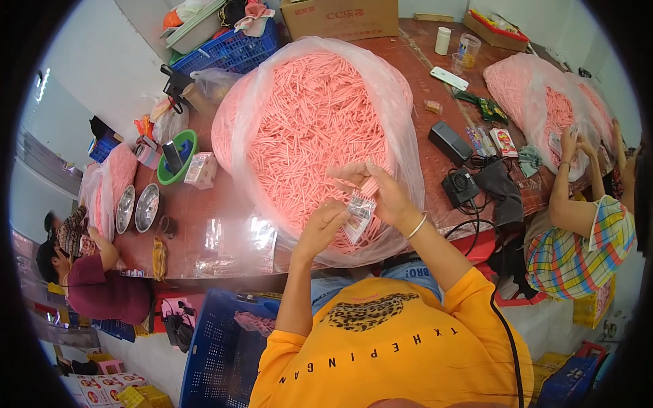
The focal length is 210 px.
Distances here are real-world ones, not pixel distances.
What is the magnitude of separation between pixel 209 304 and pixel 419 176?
83.9 centimetres

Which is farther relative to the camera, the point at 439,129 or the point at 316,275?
the point at 316,275

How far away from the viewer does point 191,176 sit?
0.57 meters

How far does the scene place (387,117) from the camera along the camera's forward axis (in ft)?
1.41

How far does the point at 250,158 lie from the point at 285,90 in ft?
0.70

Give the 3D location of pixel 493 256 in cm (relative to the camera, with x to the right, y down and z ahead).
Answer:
(103.7, 32.9, 97.1)

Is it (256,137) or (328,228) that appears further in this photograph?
(256,137)

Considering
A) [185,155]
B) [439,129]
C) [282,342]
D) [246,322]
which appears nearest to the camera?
[282,342]

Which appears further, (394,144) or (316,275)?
(316,275)

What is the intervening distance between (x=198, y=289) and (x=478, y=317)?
64.90 inches

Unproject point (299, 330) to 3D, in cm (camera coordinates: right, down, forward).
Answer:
(-5.5, 25.1, 36.0)

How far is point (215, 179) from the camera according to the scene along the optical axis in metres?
0.63

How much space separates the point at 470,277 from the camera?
0.944ft

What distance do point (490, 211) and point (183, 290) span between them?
1.83 metres

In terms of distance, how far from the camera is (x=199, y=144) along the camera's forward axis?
0.73 m

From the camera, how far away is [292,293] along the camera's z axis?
1.203ft

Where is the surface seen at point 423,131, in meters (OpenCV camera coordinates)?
(0.281, -0.213, 0.537)

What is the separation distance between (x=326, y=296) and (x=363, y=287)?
0.487ft

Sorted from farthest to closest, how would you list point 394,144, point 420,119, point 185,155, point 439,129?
point 185,155 → point 420,119 → point 439,129 → point 394,144

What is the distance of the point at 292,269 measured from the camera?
38.0 cm

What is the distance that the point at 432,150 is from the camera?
20.33 inches

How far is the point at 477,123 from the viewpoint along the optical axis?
1.692 feet

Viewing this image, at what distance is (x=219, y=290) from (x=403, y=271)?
26.52 inches
